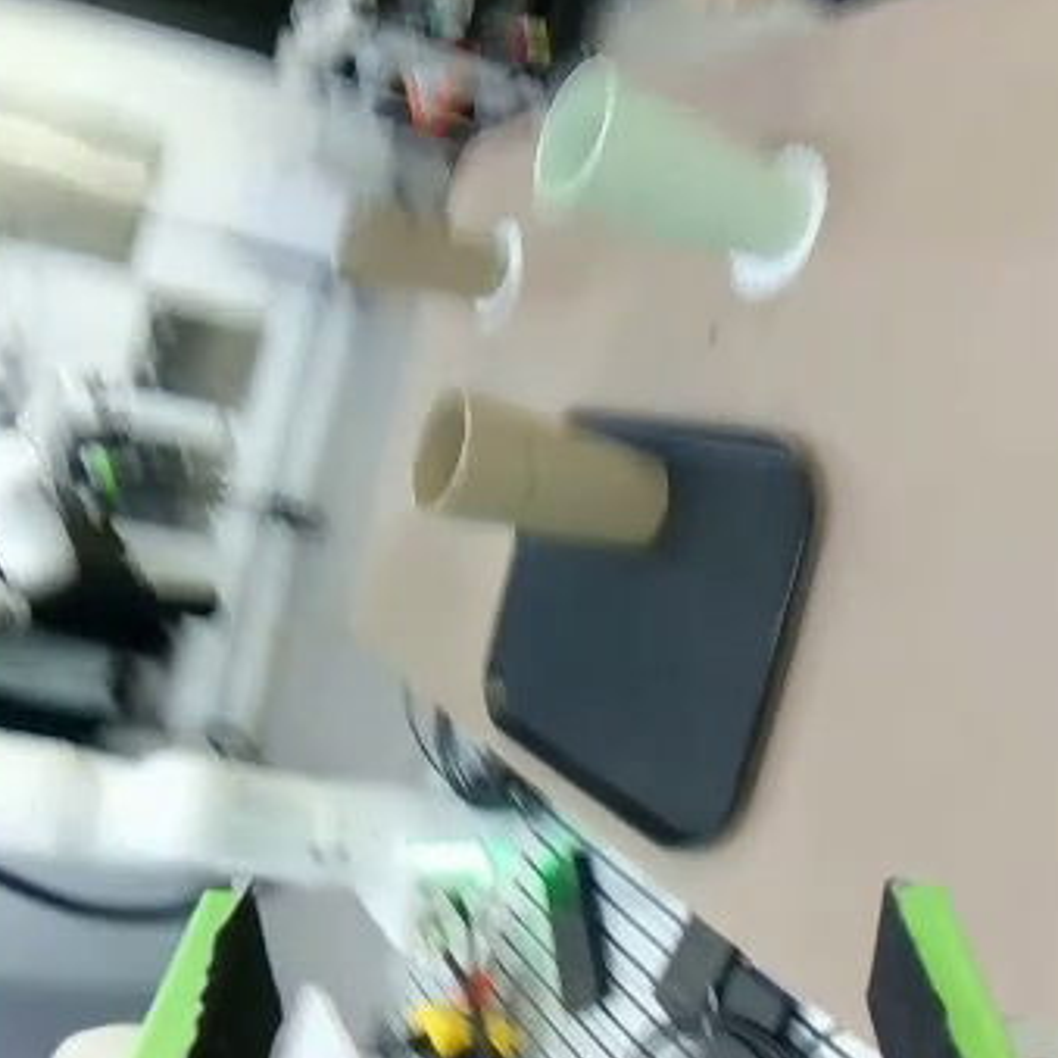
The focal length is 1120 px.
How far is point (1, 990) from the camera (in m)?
4.17
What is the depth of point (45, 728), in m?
4.12
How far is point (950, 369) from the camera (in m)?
0.55
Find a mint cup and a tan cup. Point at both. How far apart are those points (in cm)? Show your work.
Mint cup: pixel (625, 157), depth ≈ 59.4 cm
Tan cup: pixel (494, 460), depth ≈ 67.7 cm
Gap in the image plane ≈ 18.0 cm
Depth gap = 67.7 − 59.4 = 8.3 cm
Total distance = √(gap in the image plane² + depth gap²) = √(18.0² + 8.3²) = 19.8 cm
